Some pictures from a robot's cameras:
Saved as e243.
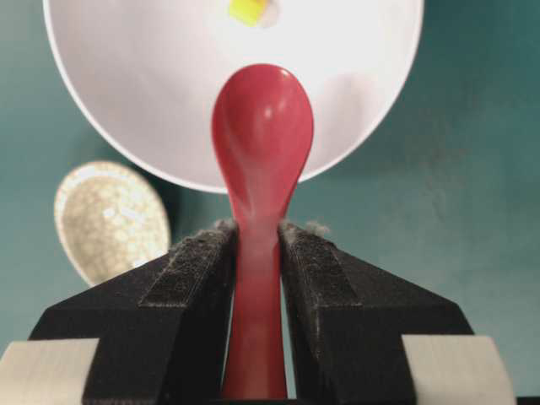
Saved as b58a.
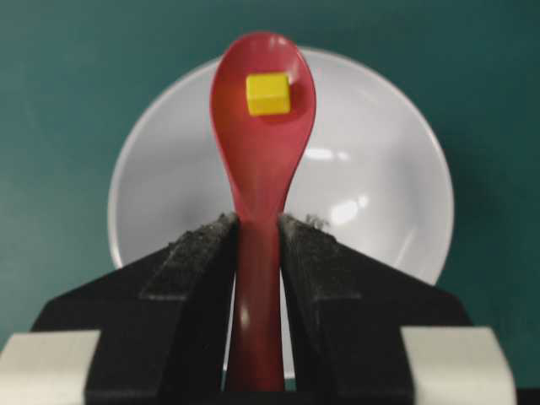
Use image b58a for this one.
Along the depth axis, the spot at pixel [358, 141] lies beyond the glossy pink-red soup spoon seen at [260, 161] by 4 in.
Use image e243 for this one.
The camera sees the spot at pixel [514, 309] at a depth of 13 in.
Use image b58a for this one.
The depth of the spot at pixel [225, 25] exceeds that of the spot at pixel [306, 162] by 2 in.
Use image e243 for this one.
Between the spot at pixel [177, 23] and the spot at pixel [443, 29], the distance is 5 in.
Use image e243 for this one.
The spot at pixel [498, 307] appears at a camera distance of 13 in.
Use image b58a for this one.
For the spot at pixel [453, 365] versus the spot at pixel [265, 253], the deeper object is the spot at pixel [265, 253].
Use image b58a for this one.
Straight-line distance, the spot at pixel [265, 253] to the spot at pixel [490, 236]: 7 in.
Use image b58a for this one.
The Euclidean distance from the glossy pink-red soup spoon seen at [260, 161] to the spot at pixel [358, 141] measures 5 in.
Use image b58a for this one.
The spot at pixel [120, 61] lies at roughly 14 in from the camera.
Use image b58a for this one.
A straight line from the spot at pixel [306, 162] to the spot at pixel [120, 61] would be 6 in long.
